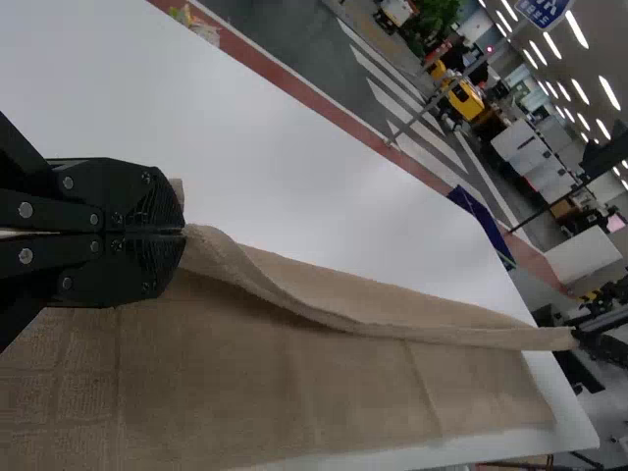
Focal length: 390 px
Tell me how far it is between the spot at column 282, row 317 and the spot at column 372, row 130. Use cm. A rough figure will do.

377cm

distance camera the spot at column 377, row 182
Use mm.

745mm

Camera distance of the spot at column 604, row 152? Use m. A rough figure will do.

4.70m

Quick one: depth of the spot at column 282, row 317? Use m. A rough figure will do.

0.37m

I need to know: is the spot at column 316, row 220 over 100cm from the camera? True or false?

false

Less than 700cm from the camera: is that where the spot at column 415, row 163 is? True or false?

true

